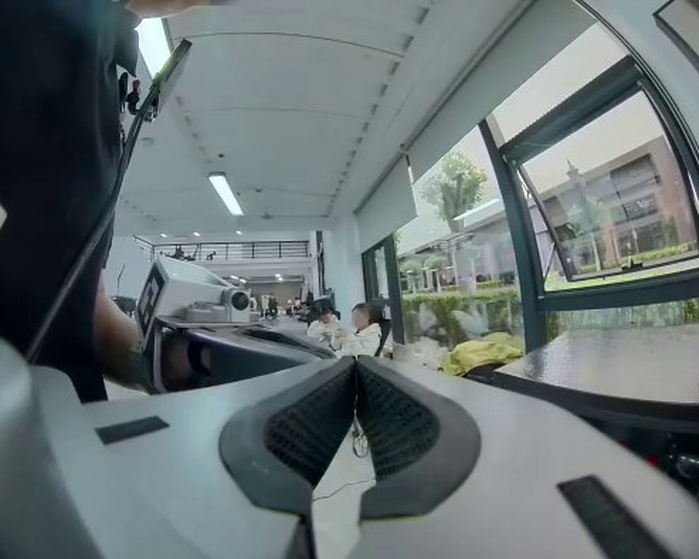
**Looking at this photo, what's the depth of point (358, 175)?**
about 248.0cm

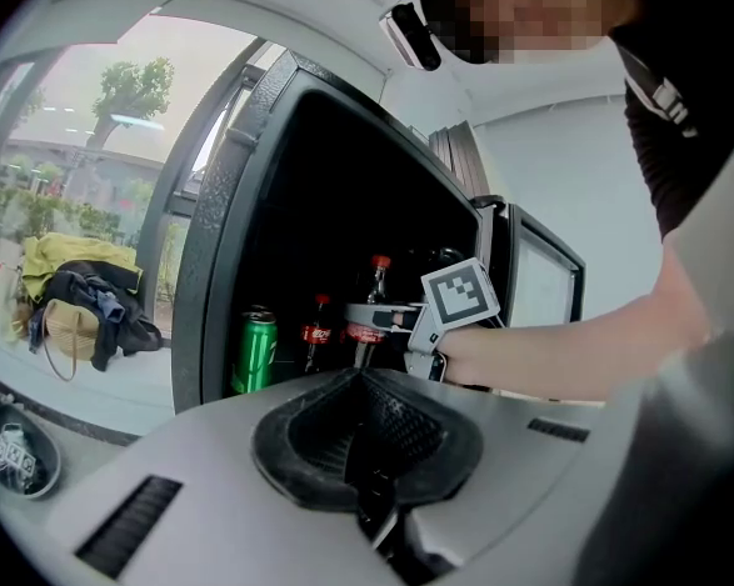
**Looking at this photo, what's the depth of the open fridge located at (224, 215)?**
about 9.7cm

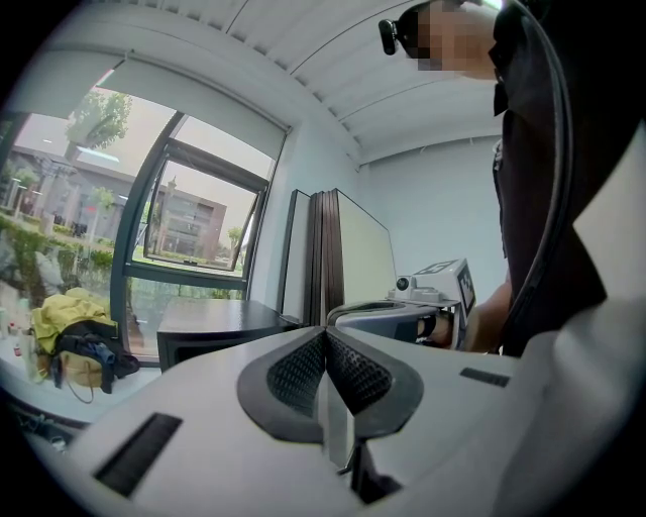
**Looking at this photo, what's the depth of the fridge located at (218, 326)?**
about 30.7cm

